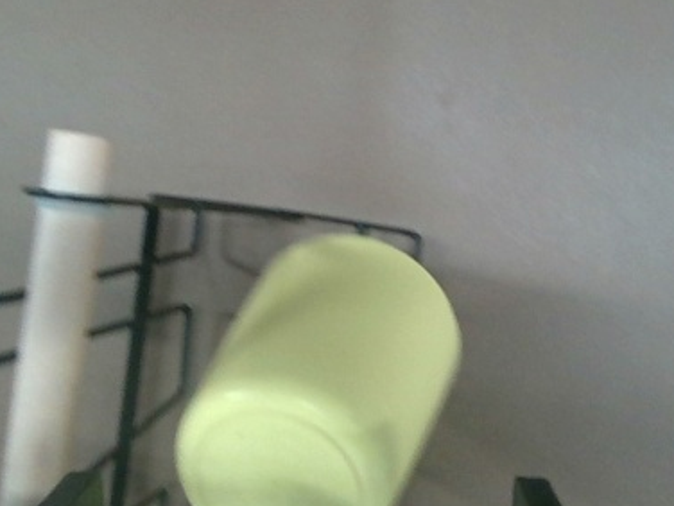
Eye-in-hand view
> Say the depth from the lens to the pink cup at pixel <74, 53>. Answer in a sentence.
I can't answer that: there isn't a pink cup in the photo.
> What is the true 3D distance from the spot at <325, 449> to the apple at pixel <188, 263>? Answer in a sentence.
I don't see any apple in this image.
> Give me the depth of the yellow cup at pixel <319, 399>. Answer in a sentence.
The distance from the camera to the yellow cup at pixel <319, 399> is 153 millimetres.
